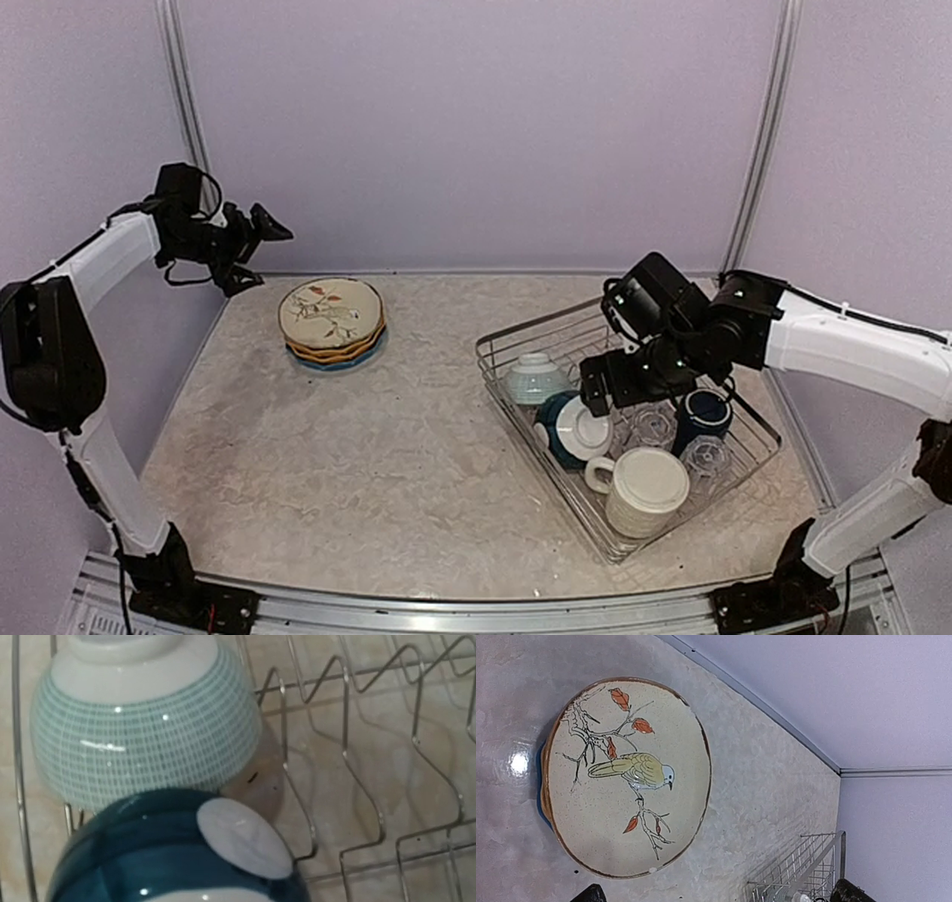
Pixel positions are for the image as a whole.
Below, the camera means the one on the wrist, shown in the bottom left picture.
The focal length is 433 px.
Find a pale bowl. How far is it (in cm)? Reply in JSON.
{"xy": [144, 727], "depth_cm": 15.4}
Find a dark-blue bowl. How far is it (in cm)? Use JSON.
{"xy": [170, 897], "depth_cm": 12.7}
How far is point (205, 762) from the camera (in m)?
0.167
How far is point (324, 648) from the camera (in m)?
0.267
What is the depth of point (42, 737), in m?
0.162
